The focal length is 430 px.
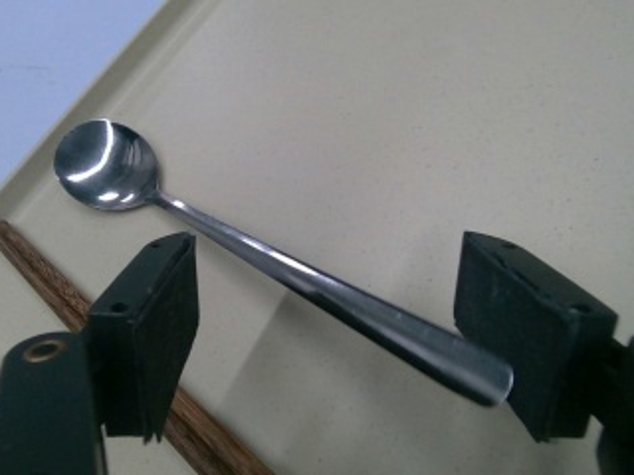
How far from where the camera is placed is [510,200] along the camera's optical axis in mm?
127

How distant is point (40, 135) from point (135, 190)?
0.090 m

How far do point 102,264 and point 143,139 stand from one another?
0.054m

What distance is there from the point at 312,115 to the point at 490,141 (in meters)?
0.062

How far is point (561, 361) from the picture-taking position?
0.220 ft

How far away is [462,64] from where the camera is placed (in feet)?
0.505

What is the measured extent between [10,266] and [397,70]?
171 mm

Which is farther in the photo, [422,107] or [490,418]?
[422,107]

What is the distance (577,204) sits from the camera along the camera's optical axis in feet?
0.401

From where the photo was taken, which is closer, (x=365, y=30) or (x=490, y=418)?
(x=490, y=418)

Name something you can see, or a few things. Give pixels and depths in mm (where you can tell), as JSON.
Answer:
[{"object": "chopsticks", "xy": [48, 284], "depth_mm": 151}, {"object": "spoon", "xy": [278, 262]}]

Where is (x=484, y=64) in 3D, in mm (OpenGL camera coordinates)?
(57, 59, -152)

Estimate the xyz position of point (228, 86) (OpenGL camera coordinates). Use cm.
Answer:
(-3.8, 6.5, -18.1)

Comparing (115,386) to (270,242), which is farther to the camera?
(270,242)

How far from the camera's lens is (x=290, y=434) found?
0.368ft

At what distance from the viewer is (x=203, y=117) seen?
176 mm

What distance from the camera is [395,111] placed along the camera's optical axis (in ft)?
0.497

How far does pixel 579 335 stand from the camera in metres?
0.065
